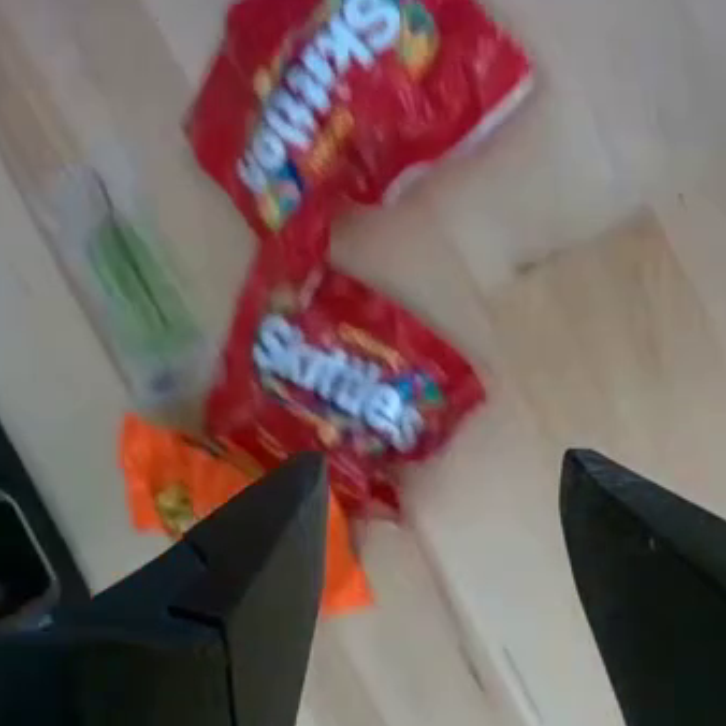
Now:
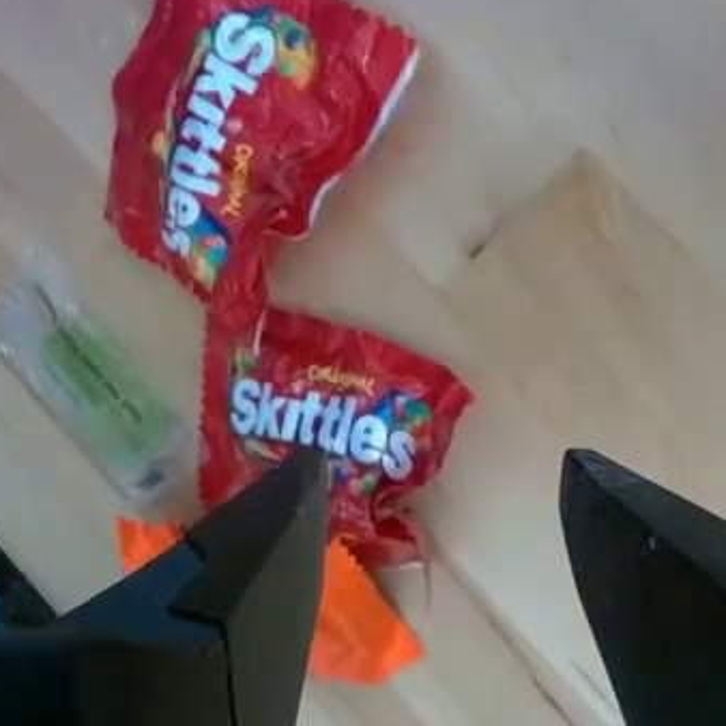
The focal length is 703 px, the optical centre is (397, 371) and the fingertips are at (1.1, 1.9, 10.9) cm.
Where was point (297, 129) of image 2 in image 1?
[399, 112]
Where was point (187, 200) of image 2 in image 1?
[275, 144]
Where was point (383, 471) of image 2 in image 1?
[389, 440]
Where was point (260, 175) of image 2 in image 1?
[352, 143]
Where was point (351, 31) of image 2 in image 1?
[475, 37]
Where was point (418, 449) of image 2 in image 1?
[424, 428]
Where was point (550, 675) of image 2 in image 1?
[477, 645]
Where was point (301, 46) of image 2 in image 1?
[424, 35]
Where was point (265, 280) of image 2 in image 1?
[328, 239]
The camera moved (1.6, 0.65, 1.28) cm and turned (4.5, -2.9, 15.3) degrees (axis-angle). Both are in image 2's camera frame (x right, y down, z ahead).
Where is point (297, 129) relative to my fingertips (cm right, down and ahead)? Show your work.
Match in image 1: (399, 112)
Lens distortion: small
Corrected for the turn = (399, 112) rotated by (-4.5, 2.9, -15.3) degrees = (374, 176)
Disparity in x = 374 − 297 = 77 px
Pixels from centre = 374 − 397 = -23 px
Depth = (focal length × move right − pixels from centre × move ahead) ÷ disparity = (703 × 1.6 − (-23) × 1.28) ÷ 77 = (1124.8 − (-29.44)) ÷ 77 = 1154.24 ÷ 77 = 15.0 cm
Right of the camera = (x − centre x) × depth ÷ focal length = (297 − 397) × 15.0 ÷ 703 = -2.1 cm
Down from the camera = (y − centre y) × depth ÷ focal length = (129 − 371) × 15.0 ÷ 703 = -5.2 cm
Offset = (right, down, depth) − fingertips = (-2.1, -5.2, 15.0) − (1.1, 1.9, 10.9) = (-3.2, -7.1, 4.1) cm
If I closed now, would that point be between the fingertips? no
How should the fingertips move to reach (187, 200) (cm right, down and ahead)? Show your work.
Match in image 1: (275, 144)
Lens distortion: small
Corrected for the turn = (275, 144) rotated by (-4.5, 2.9, -15.3) degrees = (266, 239)
Disparity in x = 266 − 187 = 79 px
Pixels from centre = 266 − 397 = -131 px
Depth = (focal length × move right − pixels from centre × move ahead) ÷ disparity = (703 × 1.6 − (-131) × 1.28) ÷ 79 = (1124.8 − (-167.68)) ÷ 79 = 1292.48 ÷ 79 = 16.4 cm
Right of the camera = (x − centre x) × depth ÷ focal length = (187 − 397) × 16.4 ÷ 703 = -4.9 cm
Down from the camera = (y − centre y) × depth ÷ focal length = (200 − 371) × 16.4 ÷ 703 = -4.0 cm
Offset = (right, down, depth) − fingertips = (-4.9, -4.0, 16.4) − (1.1, 1.9, 10.9) = (-6.0, -5.9, 5.5) cm
If I closed now, would that point be between the fingertips? no
